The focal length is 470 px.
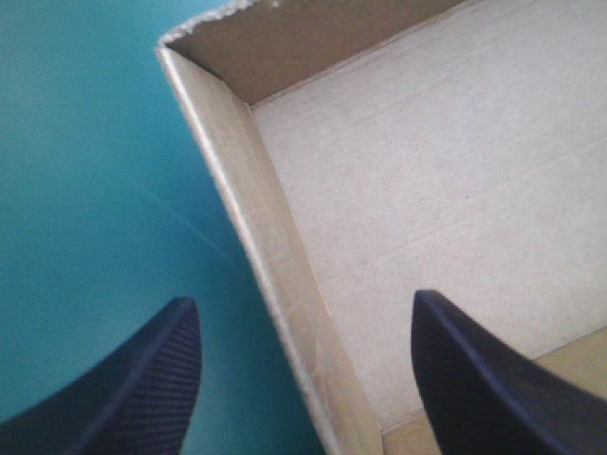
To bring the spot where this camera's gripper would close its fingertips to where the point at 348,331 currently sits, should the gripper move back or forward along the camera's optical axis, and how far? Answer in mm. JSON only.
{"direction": "forward", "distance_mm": 125}

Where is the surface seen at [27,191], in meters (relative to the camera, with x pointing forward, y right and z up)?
(0.256, -0.147, 0.007)

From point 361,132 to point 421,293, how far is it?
0.15 meters

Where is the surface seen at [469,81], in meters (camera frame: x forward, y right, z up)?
(0.244, 0.088, 0.064)

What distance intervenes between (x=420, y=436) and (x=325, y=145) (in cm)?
15.1

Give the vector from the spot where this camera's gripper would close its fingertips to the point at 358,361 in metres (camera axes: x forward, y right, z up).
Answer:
(0.125, 0.029, -0.050)

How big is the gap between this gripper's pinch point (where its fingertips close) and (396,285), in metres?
0.13

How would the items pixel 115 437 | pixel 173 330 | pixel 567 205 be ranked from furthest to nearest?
pixel 567 205
pixel 173 330
pixel 115 437

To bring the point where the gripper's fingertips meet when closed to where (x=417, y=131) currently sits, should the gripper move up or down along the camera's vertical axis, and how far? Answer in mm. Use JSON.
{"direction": "up", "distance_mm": 70}

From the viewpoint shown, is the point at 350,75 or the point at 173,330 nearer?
the point at 173,330

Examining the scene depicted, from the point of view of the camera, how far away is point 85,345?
0.26 m

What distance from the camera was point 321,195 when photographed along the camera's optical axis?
0.25 metres

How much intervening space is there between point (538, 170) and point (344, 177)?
9.8 cm

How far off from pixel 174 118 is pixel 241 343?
12.6 centimetres

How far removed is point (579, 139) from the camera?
24.1 centimetres

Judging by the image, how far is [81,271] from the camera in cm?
25.4

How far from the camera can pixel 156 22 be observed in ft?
0.83

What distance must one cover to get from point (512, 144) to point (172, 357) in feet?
0.68

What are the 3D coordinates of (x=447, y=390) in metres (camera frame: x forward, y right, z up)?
(0.095, 0.030, -0.037)

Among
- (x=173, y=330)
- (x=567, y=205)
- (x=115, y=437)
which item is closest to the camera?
(x=115, y=437)

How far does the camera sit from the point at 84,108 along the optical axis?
254 mm

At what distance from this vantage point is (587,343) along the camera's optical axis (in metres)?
0.23

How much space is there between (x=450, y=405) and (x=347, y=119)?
17.5cm

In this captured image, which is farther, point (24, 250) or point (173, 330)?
point (24, 250)

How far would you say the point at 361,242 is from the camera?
0.806 feet

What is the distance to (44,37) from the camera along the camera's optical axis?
255mm

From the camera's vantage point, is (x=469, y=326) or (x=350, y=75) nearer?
(x=469, y=326)
